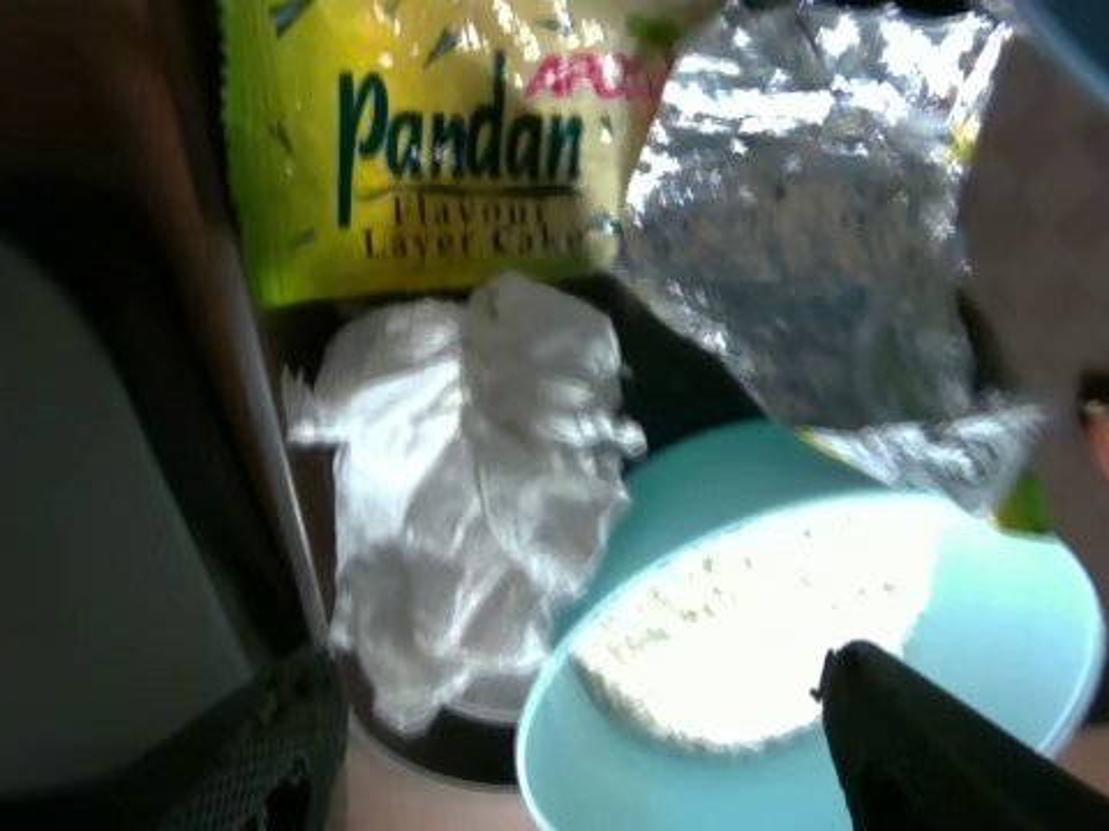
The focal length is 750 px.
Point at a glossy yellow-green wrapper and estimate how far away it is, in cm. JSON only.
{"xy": [437, 118], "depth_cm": 12.3}
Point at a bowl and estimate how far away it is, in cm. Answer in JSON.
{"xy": [1006, 645], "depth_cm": 16.9}
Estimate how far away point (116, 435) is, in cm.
15.1
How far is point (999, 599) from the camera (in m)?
0.17
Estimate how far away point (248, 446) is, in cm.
15.5
